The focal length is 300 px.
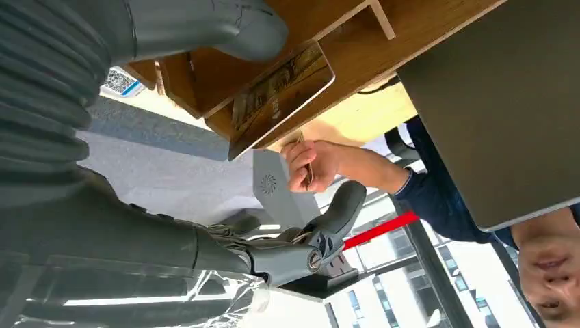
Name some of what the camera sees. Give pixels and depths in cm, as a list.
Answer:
- card [280,96]: 12.4 cm

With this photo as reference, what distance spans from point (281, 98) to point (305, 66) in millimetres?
17

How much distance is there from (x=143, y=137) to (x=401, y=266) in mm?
2960

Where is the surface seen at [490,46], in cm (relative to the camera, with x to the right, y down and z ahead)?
(16.5, -9.9, 24.2)

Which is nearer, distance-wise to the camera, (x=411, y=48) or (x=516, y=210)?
(x=411, y=48)

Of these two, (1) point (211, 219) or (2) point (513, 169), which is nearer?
(2) point (513, 169)

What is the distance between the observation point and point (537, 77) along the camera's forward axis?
0.204 metres

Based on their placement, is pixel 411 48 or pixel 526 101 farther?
pixel 526 101

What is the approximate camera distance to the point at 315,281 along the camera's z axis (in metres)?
1.103

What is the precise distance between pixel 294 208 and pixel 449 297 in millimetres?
2553

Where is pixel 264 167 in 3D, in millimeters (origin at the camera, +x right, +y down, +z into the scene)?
(-122, 4, 1388)

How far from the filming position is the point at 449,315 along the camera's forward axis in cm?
290.0

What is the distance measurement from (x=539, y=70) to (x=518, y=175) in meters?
0.082

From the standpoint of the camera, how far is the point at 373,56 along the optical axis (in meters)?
0.143

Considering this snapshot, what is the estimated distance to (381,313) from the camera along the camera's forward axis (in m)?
3.332

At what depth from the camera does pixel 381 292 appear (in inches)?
132.47

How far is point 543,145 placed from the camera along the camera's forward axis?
183 mm

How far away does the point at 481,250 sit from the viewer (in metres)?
2.926
